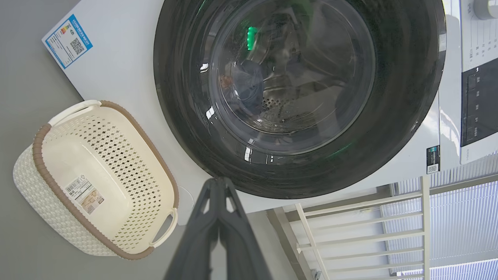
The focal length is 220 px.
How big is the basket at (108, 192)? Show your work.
Actual size ≈ 27.1 cm
Edges: (48, 122), (155, 247)
Size in the image = √((155 − 48)² + (247 − 122)²) = 165 px
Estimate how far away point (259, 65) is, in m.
0.41
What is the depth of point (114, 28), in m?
0.39
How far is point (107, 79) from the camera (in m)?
0.45
